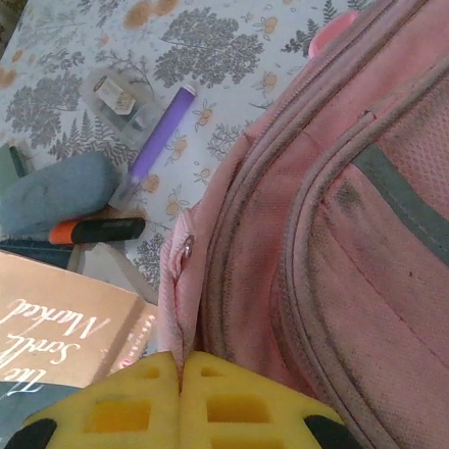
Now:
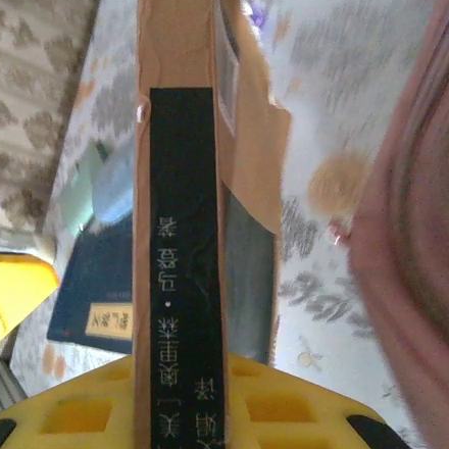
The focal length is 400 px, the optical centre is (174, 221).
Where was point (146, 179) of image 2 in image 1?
moved
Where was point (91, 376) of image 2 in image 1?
on the gripper
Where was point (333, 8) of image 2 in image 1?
[247, 121]
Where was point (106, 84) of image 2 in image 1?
[29, 84]
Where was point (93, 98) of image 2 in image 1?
[11, 92]
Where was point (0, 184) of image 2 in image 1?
out of view
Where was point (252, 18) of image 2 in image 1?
hidden
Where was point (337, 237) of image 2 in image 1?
hidden
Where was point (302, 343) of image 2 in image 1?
hidden
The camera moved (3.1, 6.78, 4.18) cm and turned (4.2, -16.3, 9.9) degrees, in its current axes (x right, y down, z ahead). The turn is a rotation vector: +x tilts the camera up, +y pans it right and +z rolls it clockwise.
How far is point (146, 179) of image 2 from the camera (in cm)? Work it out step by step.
Match in image 1: it moved, so can't triangulate
Estimated depth ≈ 6.4 cm
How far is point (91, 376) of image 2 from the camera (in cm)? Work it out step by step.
Match in image 1: it moves with the camera, so can't triangulate
Estimated depth ≈ 7.8 cm
